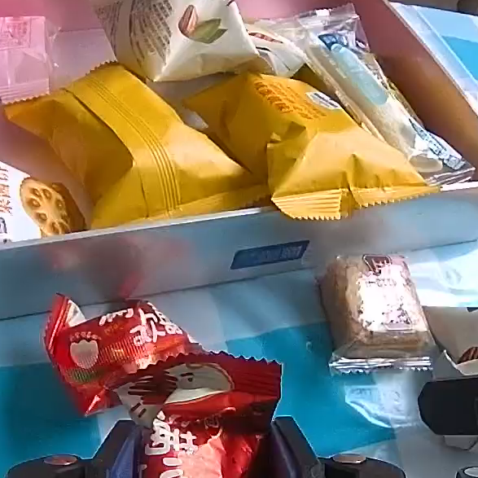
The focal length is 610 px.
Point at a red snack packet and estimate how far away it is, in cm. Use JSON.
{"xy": [97, 354], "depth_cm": 19.8}
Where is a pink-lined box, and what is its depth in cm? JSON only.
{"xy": [147, 258], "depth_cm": 22.4}
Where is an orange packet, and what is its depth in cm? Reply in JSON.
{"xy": [323, 166], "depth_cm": 22.3}
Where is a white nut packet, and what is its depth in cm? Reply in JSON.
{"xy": [174, 23], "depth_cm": 26.4}
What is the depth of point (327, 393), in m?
0.23
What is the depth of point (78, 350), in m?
0.20
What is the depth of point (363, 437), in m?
0.22
